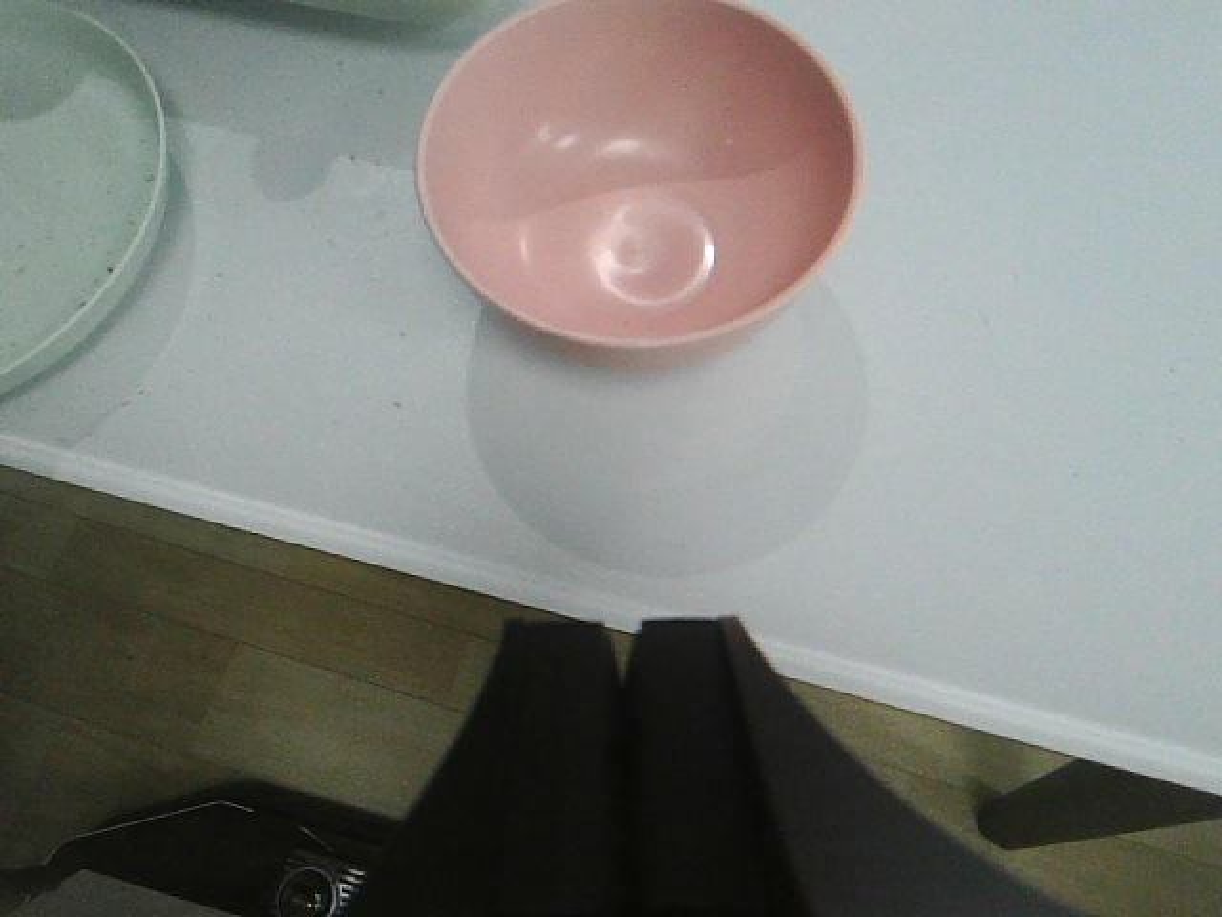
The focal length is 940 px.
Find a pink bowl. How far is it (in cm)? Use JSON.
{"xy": [638, 163], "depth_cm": 35.2}
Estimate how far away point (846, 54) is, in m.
0.373
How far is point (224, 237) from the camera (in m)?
0.346
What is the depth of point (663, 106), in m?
0.338
